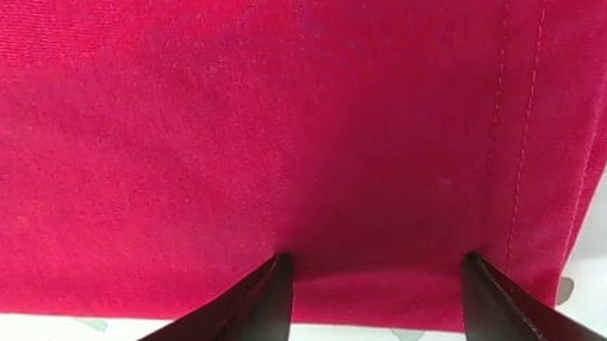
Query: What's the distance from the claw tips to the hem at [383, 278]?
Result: The distance separating the hem at [383, 278] from the fingertips is 0.004 m.
